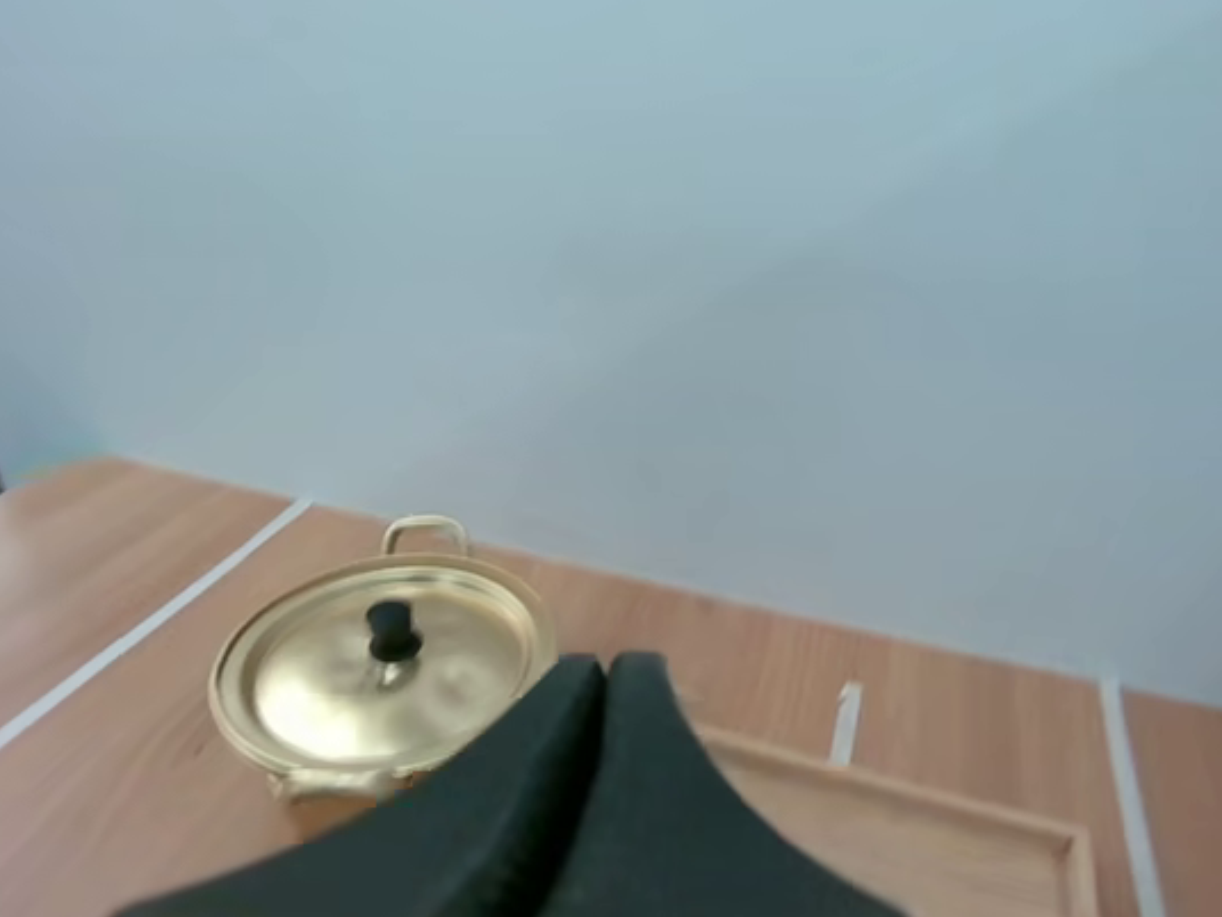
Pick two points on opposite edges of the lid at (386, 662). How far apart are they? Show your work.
Physical size ≈ 16.6 cm
Edge pixels: (249, 754), (513, 578)
Size in pixels = √((513 − 249)² + (754 − 578)²) = 317 px
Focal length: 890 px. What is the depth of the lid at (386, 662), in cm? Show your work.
Depth = focal length × physical size ÷ size in pixels = 890 × 16.6 ÷ 317 = 46.6 cm
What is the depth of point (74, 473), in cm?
72.2
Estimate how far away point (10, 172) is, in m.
0.632
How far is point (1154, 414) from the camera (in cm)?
49.8
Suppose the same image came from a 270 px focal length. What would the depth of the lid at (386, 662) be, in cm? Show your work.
Depth = focal length × physical size ÷ size in pixels = 270 × 16.6 ÷ 317 = 14.1 cm
